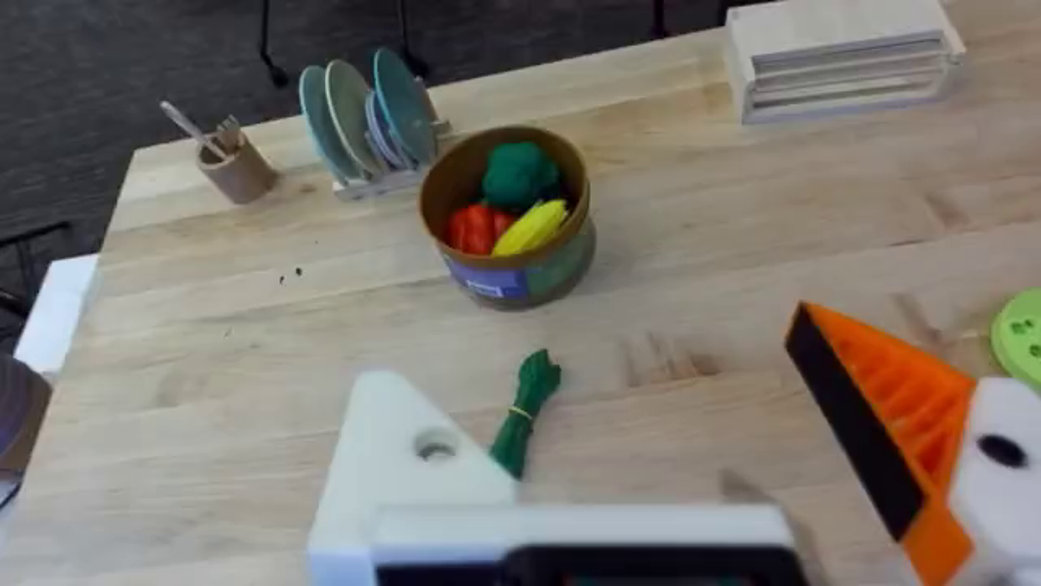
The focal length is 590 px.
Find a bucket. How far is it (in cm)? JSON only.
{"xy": [514, 282], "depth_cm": 47.9}
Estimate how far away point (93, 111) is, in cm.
236.4
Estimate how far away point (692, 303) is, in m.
0.503
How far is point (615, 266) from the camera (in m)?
0.535
